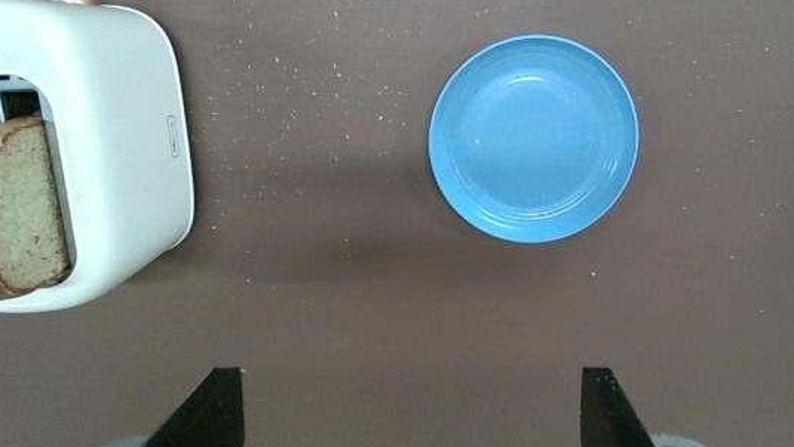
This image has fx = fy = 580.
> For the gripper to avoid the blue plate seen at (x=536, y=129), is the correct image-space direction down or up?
down
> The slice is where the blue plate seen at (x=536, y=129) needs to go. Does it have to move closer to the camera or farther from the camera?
closer
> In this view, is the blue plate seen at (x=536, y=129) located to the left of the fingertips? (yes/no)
no
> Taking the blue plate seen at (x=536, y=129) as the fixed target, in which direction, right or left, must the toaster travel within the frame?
right
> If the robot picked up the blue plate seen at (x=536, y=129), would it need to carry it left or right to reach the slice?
left
